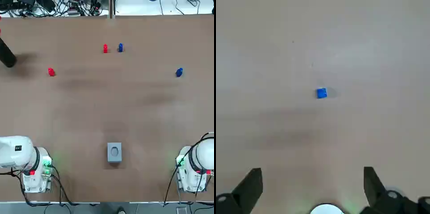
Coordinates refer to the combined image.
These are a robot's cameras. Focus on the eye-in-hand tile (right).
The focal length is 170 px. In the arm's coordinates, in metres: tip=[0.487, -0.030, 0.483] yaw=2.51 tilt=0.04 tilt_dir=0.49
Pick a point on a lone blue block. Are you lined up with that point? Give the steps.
Lone blue block: at (321, 93)
Going straight down, the gripper lands at: (324, 102)
Gap right in the picture ≈ -0.009 m
Gap up in the picture ≈ 0.037 m
Picture right, in the arm's axes = (cos(yaw), sin(yaw)) = (cos(2.51), sin(2.51)) = (-0.807, 0.590)
Picture up, in the arm's axes = (-sin(yaw), cos(yaw)) = (-0.590, -0.807)
Move = gap right × picture right + gap up × picture up = -0.009 × (-0.807, 0.590) + 0.037 × (-0.590, -0.807) = (-0.015, -0.035) m
Target = tip + move = (0.487, -0.030) + (-0.015, -0.035) = (0.472, -0.065) m
Length of the move = √((-0.015)² + (-0.035)²) = 0.038 m
Lined up (within 0.02 m)? 0.038 ≥ 0.02, so no
